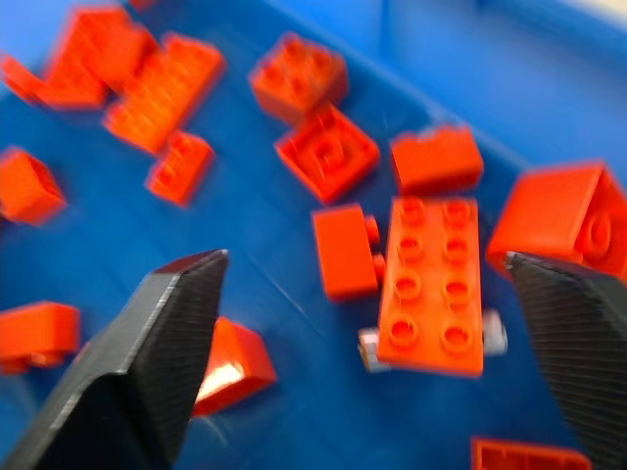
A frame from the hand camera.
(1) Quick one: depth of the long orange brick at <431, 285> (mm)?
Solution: Maybe 124 millimeters.
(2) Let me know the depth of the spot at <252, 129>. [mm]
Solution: It's 184 millimeters away.
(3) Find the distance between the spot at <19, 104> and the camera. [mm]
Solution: About 213 millimeters.
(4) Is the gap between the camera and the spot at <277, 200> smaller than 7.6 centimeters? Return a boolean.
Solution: False
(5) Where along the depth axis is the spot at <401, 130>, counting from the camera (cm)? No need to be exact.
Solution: Estimated at 17 centimeters.
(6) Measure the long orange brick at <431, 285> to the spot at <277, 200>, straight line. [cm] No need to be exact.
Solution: I'd say 8 centimeters.
